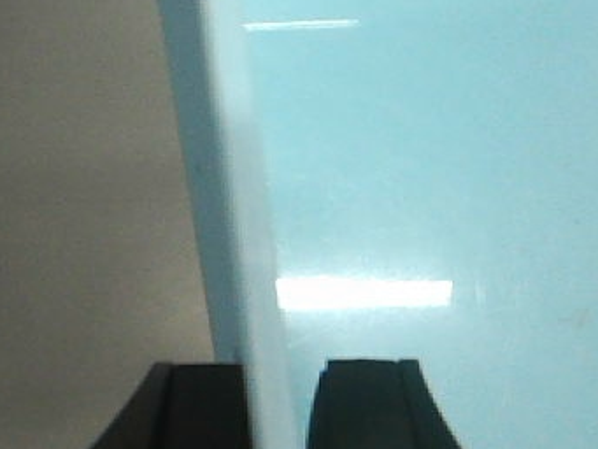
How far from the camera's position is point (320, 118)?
0.684 feet

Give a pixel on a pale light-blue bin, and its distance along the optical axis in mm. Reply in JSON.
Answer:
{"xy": [537, 193], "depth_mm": 205}

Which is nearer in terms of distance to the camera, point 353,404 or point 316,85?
point 353,404

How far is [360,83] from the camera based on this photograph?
21.1 cm

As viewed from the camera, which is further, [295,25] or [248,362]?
[295,25]

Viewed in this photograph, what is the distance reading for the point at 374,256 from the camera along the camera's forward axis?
0.657ft

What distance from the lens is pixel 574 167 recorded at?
20.7cm

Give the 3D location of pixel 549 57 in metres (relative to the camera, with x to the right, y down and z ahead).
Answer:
(0.062, -0.042, 0.216)

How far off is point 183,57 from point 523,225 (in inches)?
3.65

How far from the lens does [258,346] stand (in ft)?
0.316

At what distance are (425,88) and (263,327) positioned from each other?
12.8 centimetres

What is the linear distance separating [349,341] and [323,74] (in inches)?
2.59

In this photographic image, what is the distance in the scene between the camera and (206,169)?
12.3 centimetres

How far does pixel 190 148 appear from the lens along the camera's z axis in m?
0.172

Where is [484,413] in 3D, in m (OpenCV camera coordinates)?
(0.040, 0.040, 0.192)

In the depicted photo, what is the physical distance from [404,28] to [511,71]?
0.028 m

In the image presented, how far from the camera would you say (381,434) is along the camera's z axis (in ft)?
0.300
